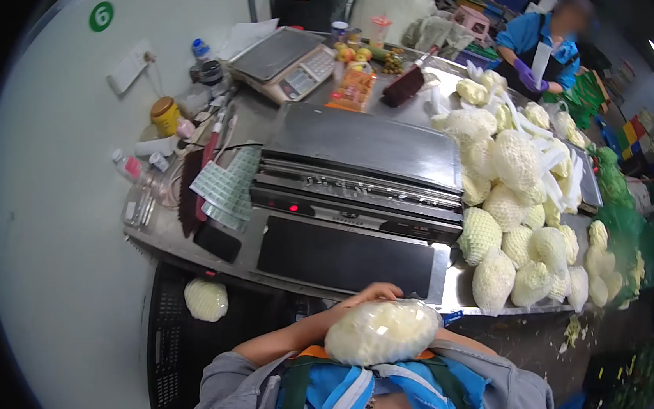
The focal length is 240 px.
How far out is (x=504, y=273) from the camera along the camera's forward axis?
0.515 m

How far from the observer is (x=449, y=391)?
185 millimetres

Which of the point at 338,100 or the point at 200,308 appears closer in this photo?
the point at 200,308

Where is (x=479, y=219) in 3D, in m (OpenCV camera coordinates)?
(0.428, 0.042, 0.581)

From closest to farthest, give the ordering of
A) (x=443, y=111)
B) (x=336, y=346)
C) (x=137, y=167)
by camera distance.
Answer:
(x=336, y=346) < (x=137, y=167) < (x=443, y=111)

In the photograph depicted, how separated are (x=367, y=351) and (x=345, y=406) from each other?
77 mm

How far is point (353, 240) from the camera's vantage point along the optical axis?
1.758 ft

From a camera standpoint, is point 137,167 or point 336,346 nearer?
point 336,346

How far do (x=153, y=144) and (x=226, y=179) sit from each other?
1.127 ft

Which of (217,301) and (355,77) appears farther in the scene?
(355,77)

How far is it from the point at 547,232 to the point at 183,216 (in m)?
1.132

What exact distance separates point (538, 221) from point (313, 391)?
84.0cm

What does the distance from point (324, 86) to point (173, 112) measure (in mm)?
603

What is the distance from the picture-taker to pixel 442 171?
54.8 cm

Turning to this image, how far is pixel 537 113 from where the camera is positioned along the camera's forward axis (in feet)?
2.682

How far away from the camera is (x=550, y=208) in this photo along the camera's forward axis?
60.1 cm

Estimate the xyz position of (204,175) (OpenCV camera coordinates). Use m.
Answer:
(-0.372, -0.088, 0.658)

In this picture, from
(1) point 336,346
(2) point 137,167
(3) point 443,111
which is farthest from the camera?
(3) point 443,111

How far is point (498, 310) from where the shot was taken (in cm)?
51.6

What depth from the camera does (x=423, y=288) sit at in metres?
0.494

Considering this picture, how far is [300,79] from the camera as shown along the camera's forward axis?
81.8 cm

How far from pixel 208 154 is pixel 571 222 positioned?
5.303 feet

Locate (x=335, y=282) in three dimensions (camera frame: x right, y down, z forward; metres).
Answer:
(0.017, 0.174, 0.513)
